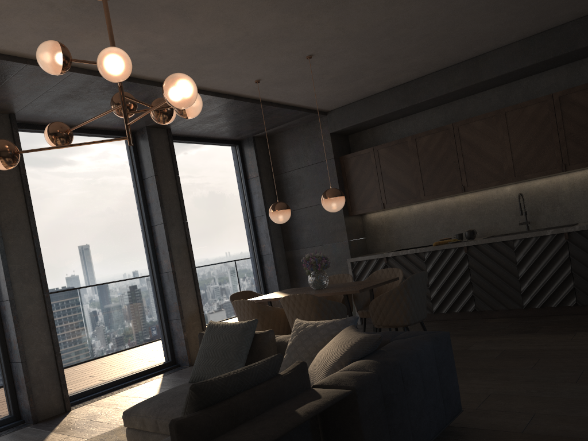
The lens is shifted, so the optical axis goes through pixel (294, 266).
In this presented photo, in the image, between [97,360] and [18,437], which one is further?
[97,360]

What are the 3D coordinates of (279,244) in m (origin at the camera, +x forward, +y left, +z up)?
(7.94, 0.22, 0.35)

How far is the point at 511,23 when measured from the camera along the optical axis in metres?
5.01

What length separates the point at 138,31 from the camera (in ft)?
12.7

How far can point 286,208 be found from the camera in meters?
5.37

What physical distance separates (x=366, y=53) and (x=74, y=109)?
3027 mm

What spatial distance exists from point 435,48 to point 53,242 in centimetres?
457

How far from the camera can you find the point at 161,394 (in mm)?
3580

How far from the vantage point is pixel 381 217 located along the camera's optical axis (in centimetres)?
743

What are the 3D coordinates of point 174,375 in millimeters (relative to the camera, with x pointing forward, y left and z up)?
(5953, 1399, -1271)

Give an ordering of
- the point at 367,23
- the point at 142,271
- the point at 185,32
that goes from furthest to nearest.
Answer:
the point at 142,271 > the point at 367,23 > the point at 185,32

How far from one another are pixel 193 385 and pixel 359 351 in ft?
3.50

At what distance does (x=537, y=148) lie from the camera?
18.7 ft

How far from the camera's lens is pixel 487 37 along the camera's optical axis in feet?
17.3

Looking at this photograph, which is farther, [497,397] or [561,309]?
[561,309]

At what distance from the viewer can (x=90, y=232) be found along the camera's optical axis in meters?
5.80

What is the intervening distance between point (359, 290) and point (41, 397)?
3250mm

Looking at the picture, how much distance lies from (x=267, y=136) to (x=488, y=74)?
3.34 metres

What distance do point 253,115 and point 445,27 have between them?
8.59 feet

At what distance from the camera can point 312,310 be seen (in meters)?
4.35

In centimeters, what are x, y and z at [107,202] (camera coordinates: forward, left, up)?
(601, 221, 76)

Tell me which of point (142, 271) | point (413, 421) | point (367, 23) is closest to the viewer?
point (413, 421)

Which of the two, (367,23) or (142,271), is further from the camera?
(142,271)
